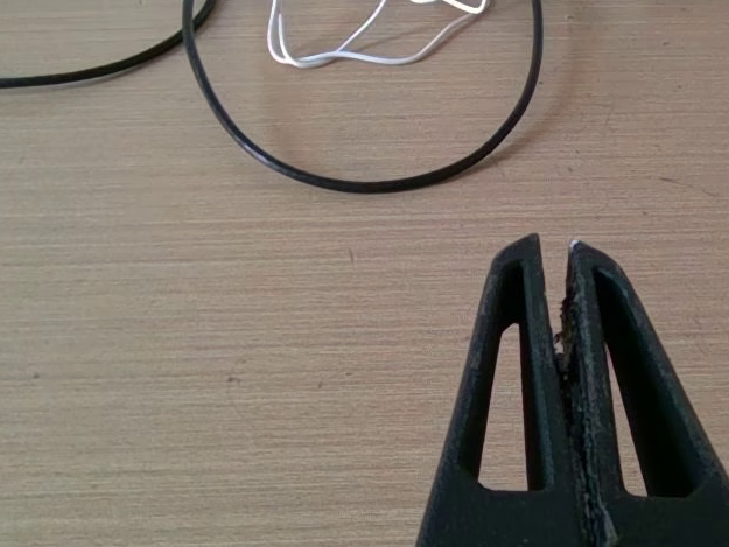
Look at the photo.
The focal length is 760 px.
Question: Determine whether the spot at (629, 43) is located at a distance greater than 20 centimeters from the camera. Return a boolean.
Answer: True

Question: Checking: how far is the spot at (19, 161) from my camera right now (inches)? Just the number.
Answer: 17.4

